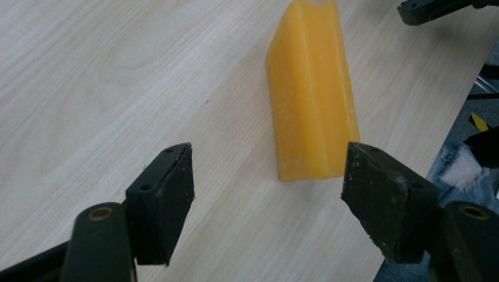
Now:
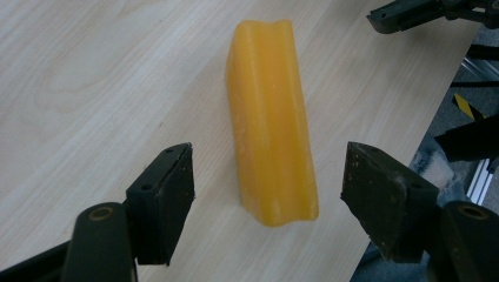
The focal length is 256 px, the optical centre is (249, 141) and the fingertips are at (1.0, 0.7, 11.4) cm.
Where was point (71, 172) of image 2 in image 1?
[126, 138]
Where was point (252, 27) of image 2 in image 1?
[303, 5]
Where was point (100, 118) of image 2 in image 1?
[154, 92]
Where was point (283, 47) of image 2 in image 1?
[329, 23]
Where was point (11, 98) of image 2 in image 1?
[80, 71]
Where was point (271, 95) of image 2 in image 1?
[319, 64]
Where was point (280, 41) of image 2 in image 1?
[327, 18]
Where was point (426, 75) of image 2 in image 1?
[451, 71]
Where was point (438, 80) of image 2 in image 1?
[463, 76]
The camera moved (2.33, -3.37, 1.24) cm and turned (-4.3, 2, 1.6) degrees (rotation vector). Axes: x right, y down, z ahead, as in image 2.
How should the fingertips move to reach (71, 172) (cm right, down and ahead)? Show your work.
In image 1: (126, 138)
Lens distortion: small
Corrected for the turn = (126, 138) rotated by (4.3, -2, -1.6) degrees = (114, 122)
Parallax in y = 122 - 172 = -50 px
Pixels from centre = 122 - 141 = -19 px
Depth = (focal length * move down - pixels from centre * move ahead) / parallax = (256 * (-3.37) - (-19) * 1.24) / (-50) = (-862.72 - (-23.56)) / (-50) = -839.16 / (-50) = 16.8 cm
Right of the camera = (x - centre x) * depth / focal length = (71 - 249) * 16.8 / 256 = -11.7 cm
Down from the camera = (y - centre y) * depth / focal length = (172 - 141) * 16.8 / 256 = 2.0 cm
Offset = (right, down, depth) - fingertips = (-11.7, 2.0, 16.8) - (1.0, 0.7, 11.4) = (-12.7, 1.3, 5.4) cm
Between the fingers? no
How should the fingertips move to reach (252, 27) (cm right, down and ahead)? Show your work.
In image 1: (303, 5)
Lens distortion: small
Corrected for the turn = (303, 5) rotated by (4.3, -2, -1.6) degrees = (292, -21)
Parallax in y = -21 - 27 = -48 px
Pixels from centre = -21 - 141 = -162 px
Depth = (focal length * move down - pixels from centre * move ahead) / parallax = (256 * (-3.37) - (-162) * 1.24) / (-48) = (-862.72 - (-200.88)) / (-48) = -661.84 / (-48) = 13.8 cm
Right of the camera = (x - centre x) * depth / focal length = (252 - 249) * 13.8 / 256 = 0.2 cm
Down from the camera = (y - centre y) * depth / focal length = (27 - 141) * 13.8 / 256 = -6.1 cm
Offset = (right, down, depth) - fingertips = (0.2, -6.1, 13.8) - (1.0, 0.7, 11.4) = (-0.8, -6.8, 2.4) cm
Between the fingers? no
